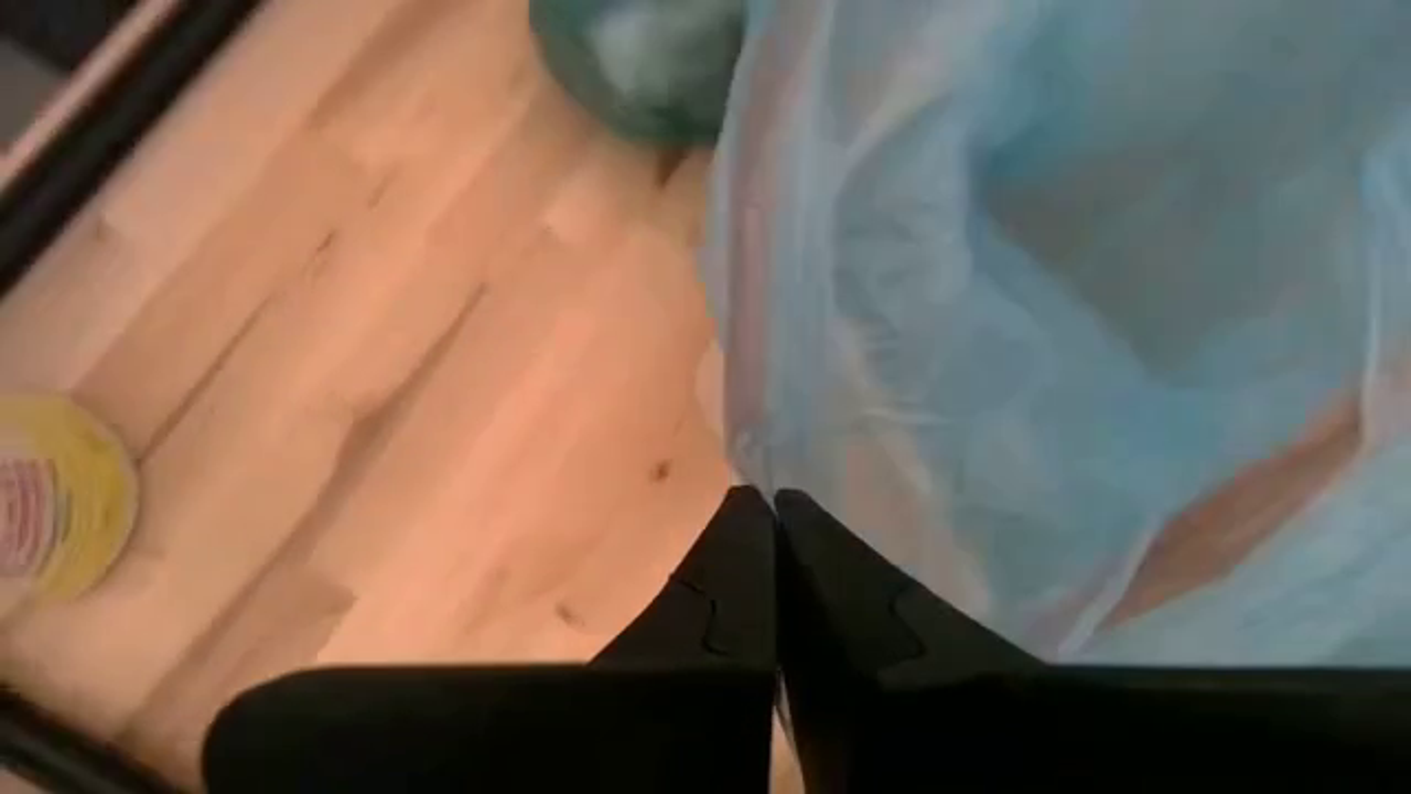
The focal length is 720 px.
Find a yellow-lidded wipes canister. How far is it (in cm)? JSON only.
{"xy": [54, 497], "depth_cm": 29.9}
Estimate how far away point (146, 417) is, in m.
0.361
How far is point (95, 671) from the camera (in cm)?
35.2
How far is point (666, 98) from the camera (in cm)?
31.6
